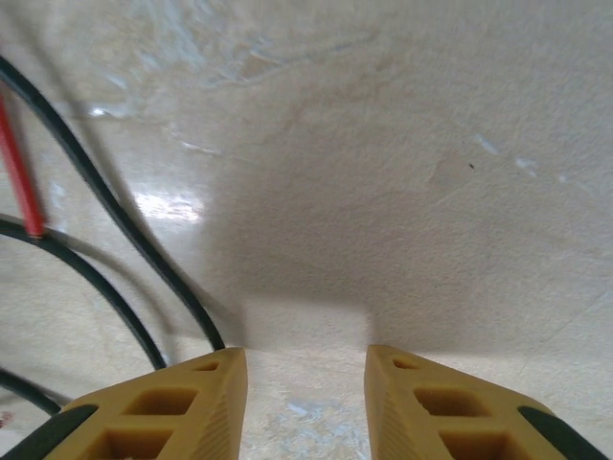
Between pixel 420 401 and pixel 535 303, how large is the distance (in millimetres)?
39

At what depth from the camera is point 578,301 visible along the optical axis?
0.286 ft

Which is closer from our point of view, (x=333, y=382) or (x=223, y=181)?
(x=223, y=181)

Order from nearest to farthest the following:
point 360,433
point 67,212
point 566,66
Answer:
point 566,66
point 67,212
point 360,433

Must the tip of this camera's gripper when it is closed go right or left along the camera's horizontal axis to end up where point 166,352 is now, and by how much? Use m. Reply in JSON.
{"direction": "left", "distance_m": 0.039}

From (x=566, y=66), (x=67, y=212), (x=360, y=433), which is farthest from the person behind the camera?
(x=360, y=433)

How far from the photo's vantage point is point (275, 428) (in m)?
0.117

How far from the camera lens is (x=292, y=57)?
0.068m

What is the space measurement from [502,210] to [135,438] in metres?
0.080

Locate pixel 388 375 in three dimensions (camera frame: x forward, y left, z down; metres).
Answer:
(0.076, -0.017, 0.030)

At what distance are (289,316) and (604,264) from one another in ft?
0.238

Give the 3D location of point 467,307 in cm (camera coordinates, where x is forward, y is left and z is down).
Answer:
(9.0, -3.9, 1.9)

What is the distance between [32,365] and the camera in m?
0.112

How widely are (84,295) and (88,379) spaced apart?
0.110ft

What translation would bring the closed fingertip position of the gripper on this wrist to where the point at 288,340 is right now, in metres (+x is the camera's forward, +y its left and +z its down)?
(0.006, 0.005, -0.004)

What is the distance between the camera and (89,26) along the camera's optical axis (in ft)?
0.222

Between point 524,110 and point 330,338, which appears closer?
point 524,110

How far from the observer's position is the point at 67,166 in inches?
3.19

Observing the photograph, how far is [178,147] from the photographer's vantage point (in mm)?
77

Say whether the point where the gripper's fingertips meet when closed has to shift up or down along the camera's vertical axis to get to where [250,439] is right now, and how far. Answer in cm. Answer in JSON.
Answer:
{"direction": "down", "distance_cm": 3.4}

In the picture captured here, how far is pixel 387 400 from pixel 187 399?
0.128 feet

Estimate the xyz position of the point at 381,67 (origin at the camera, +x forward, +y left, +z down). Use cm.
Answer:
(6.7, -1.4, -2.9)

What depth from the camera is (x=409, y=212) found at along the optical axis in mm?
80

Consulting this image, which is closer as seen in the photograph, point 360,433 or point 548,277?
point 548,277

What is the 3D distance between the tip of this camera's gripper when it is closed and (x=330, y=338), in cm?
0.9

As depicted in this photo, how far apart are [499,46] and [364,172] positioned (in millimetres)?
32

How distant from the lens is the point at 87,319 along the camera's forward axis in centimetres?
10.2
